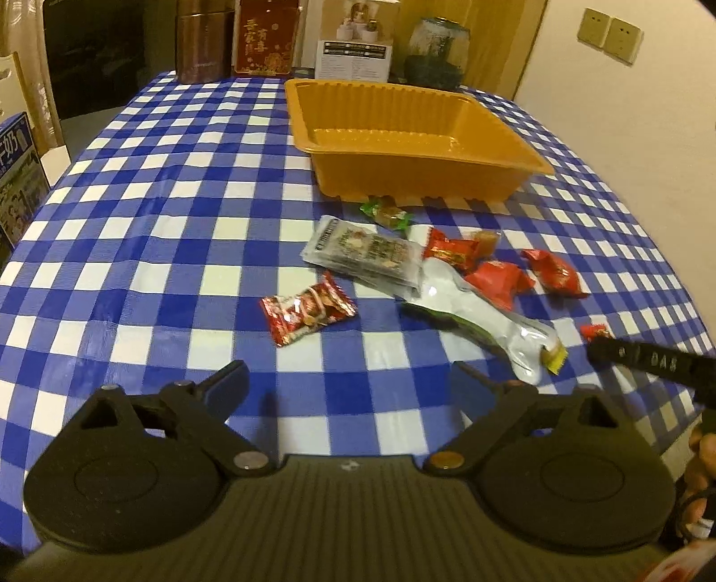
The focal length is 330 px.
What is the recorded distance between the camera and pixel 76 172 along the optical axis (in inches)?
11.13

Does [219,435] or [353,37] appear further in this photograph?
[353,37]

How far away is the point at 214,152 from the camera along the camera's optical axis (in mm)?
334

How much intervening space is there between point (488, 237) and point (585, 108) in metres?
0.551

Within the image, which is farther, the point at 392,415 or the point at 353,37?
the point at 353,37

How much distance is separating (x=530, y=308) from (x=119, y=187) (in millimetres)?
409

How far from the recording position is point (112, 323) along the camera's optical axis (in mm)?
184

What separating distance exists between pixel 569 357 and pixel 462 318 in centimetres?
11.1

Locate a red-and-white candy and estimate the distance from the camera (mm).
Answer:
[309,308], 208 mm

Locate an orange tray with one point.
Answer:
[415,178]

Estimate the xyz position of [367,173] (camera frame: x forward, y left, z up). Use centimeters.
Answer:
(28.4, -1.6, 9.6)

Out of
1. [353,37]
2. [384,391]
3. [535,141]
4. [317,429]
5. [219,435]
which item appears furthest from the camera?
[535,141]

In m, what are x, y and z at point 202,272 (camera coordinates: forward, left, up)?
(0.227, 0.107, 0.008)

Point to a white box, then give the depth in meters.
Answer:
[353, 49], 0.482 meters

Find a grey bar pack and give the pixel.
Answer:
(367, 255)

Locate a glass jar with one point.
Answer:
(434, 53)

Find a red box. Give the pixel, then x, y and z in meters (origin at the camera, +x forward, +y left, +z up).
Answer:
(264, 35), at (0.463, 0.151, 0.441)

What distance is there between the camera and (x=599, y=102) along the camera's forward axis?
1.503 feet

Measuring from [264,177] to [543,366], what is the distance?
11.87 inches

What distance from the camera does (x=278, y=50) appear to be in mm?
491

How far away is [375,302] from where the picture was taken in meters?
0.236

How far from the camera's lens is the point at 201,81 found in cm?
48.5

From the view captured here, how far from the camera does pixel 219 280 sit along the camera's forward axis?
225 millimetres
